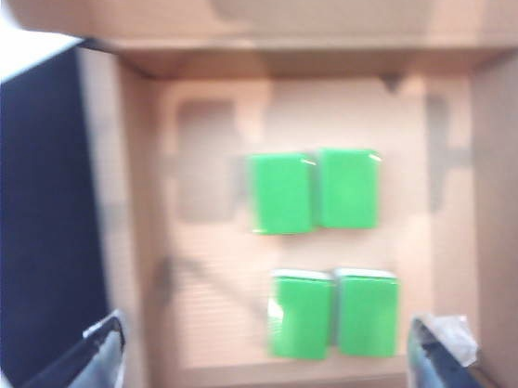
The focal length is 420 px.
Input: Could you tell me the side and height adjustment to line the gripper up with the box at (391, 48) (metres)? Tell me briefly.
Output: 0.048 m right and 0.032 m up to line up with the box at (391, 48).
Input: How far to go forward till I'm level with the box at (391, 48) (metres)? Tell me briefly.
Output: Close to 0.136 m.
